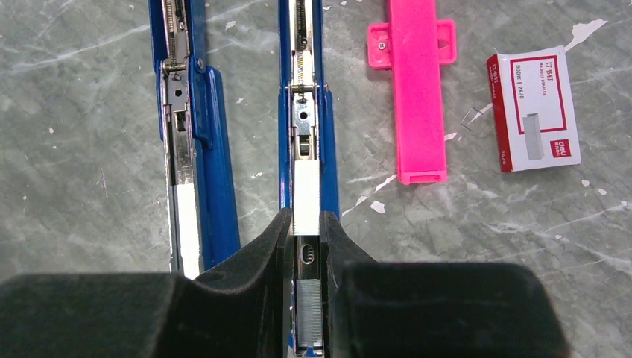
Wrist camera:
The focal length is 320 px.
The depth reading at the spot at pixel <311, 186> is 15.0 cm.
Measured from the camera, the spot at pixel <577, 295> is 18.3 cm away.
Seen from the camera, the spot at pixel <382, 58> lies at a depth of 18.7 cm.
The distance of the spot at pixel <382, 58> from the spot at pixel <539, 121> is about 9.5 cm.
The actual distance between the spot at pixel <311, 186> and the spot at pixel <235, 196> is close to 6.5 cm.
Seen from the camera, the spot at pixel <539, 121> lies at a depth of 17.9 cm.
